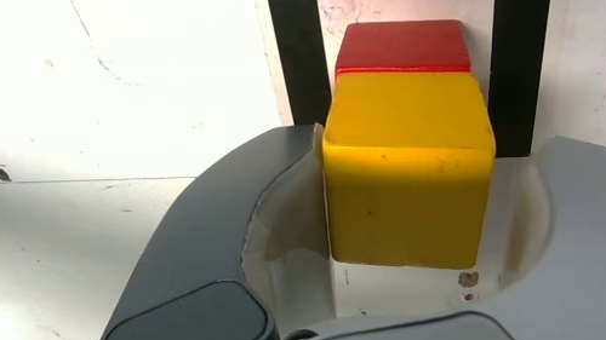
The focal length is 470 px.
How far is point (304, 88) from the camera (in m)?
0.192
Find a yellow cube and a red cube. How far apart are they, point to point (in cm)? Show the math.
Yellow cube: pixel (409, 174), depth ≈ 10.8 cm
Red cube: pixel (404, 46), depth ≈ 15.0 cm
Difference across the image ≈ 4.1 cm
Depth difference = 15.0 - 10.8 = 4.2 cm
Total distance = sqrt(difference across the image^2 + depth difference^2) = sqrt(4.1^2 + 4.2^2) = 5.9 cm
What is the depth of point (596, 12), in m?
0.159
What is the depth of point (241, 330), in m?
0.067
